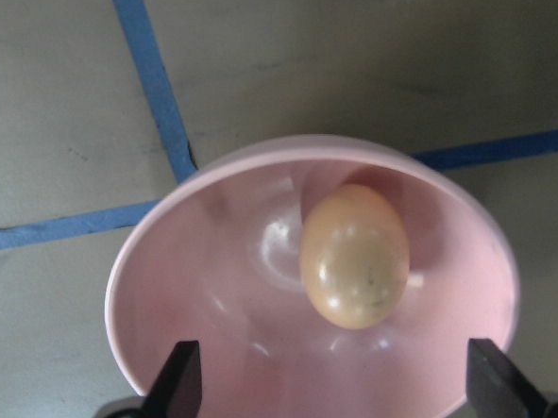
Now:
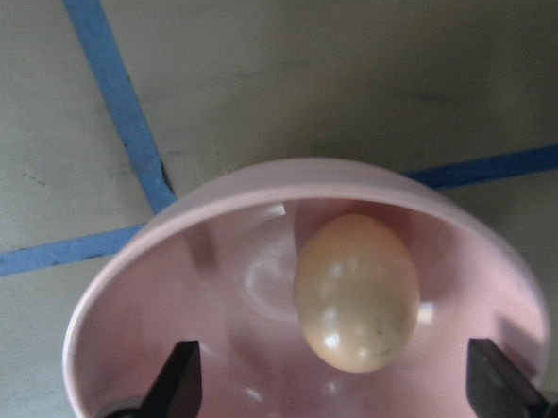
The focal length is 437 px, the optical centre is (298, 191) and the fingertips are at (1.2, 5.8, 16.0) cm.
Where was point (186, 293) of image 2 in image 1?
[205, 258]
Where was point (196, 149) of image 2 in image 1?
[219, 131]
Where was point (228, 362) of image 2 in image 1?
[242, 324]
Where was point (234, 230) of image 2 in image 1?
[249, 203]
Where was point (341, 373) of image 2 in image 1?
[339, 330]
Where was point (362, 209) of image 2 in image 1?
[359, 179]
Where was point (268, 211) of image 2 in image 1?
[278, 184]
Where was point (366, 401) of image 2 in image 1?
[364, 363]
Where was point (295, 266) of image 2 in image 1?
[301, 236]
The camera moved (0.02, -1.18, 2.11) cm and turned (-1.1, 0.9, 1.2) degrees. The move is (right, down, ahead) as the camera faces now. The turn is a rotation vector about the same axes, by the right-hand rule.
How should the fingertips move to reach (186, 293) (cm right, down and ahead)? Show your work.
Match in image 1: (205, 258)
Lens distortion: small
Without the rotation = (205, 258) rotated by (1.1, -0.9, -1.2) degrees = (199, 252)
Disparity in y = 252 - 293 = -41 px
Pixels from centre = 252 - 191 = 61 px
Depth = (focal length × move down - pixels from centre × move ahead) / disparity = (437 × (-1.18) - 61 × 2.11) / (-41) = (-515.66 - 128.71) / (-41) = -644.37 / (-41) = 15.7 cm
Right of the camera = (x - centre x) × depth / focal length = (186 - 298) × 15.7 / 437 = -4.0 cm
Down from the camera = (y - centre y) × depth / focal length = (293 - 191) × 15.7 / 437 = 3.7 cm
From the fingertips = (right, down, depth) - fingertips = (-4.0, 3.7, 15.7) - (1.2, 5.8, 16.0) = (-5.2, -2.1, -0.3) cm
Between the fingers? no
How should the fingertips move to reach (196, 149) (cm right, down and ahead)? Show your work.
Match in image 1: (219, 131)
Lens distortion: small
Without the rotation = (219, 131) rotated by (1.1, -0.9, -1.2) degrees = (210, 124)
Disparity in y = 124 - 149 = -25 px
Pixels from centre = 124 - 191 = -67 px
Depth = (focal length × move down - pixels from centre × move ahead) / disparity = (437 × (-1.18) - (-67) × 2.11) / (-25) = (-515.66 - (-141.37)) / (-25) = -374.29 / (-25) = 15.0 cm
Right of the camera = (x - centre x) × depth / focal length = (196 - 298) × 15.0 / 437 = -3.5 cm
Down from the camera = (y - centre y) × depth / focal length = (149 - 191) × 15.0 / 437 = -1.4 cm
From the fingertips = (right, down, depth) - fingertips = (-3.5, -1.4, 15.0) - (1.2, 5.8, 16.0) = (-4.7, -7.2, -1.0) cm
Between the fingers? no
